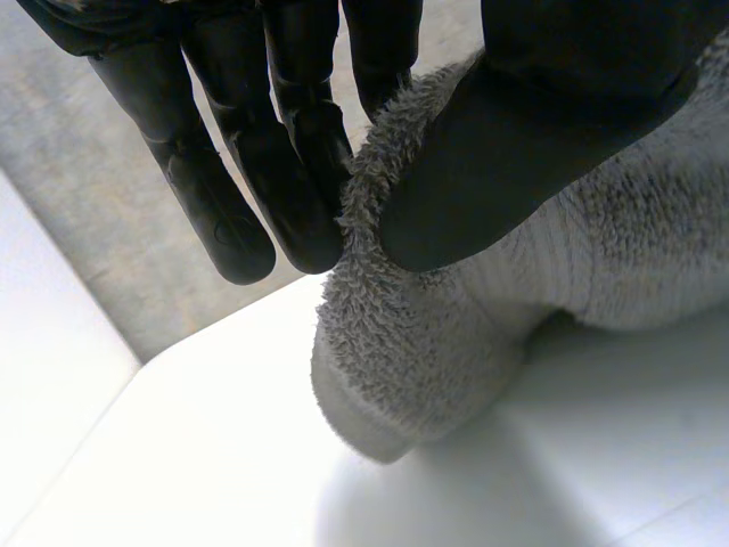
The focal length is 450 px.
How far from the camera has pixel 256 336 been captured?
49.8 centimetres

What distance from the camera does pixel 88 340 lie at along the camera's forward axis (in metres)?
0.56

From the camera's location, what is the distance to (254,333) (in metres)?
0.52

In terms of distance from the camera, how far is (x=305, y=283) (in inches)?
24.07

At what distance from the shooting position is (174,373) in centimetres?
52.4

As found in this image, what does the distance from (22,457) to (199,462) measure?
0.22 metres

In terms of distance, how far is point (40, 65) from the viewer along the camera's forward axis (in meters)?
0.54

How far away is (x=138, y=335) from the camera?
643mm

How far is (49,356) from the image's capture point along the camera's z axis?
48.8 cm

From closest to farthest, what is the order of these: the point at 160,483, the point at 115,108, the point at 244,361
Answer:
the point at 160,483, the point at 244,361, the point at 115,108

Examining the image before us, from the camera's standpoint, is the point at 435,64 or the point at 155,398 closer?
the point at 155,398

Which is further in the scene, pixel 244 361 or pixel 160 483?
pixel 244 361

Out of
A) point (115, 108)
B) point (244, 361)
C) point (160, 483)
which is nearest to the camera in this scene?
point (160, 483)

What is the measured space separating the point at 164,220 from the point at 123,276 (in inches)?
3.91

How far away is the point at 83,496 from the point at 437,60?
62.9cm

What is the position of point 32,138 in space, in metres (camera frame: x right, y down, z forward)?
(-0.423, -0.176, 0.562)

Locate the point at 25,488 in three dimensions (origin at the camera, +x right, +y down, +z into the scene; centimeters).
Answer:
(-29.7, 18.5, 38.8)

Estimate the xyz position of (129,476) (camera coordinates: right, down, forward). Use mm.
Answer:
(-182, 154, 342)

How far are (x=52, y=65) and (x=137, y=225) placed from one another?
0.21 meters

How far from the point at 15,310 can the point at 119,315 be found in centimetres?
16.0

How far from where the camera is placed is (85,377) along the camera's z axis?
0.52 metres

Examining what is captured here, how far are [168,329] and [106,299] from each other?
92 millimetres

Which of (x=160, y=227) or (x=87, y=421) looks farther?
(x=160, y=227)
